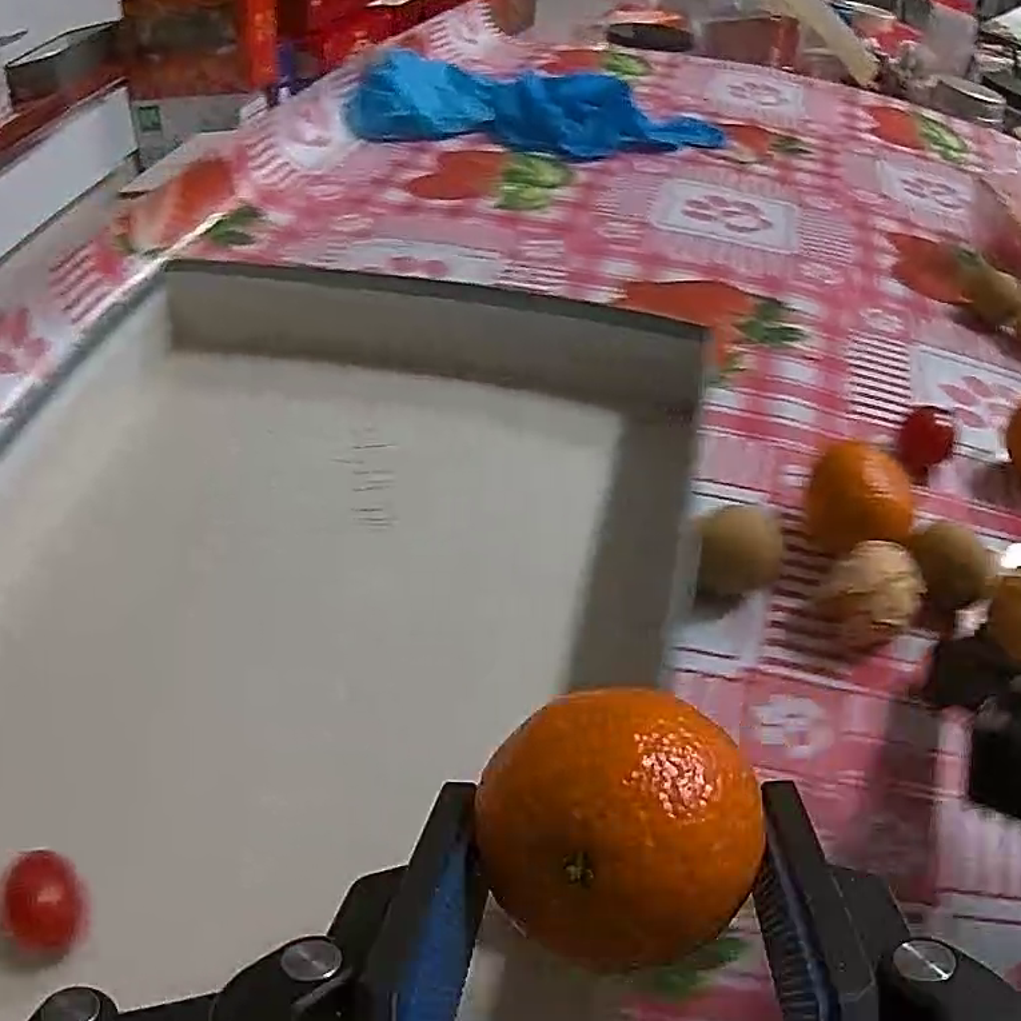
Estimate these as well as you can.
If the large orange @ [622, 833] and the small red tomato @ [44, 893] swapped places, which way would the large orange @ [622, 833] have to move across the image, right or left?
left
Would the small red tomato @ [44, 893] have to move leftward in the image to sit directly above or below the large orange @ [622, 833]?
no
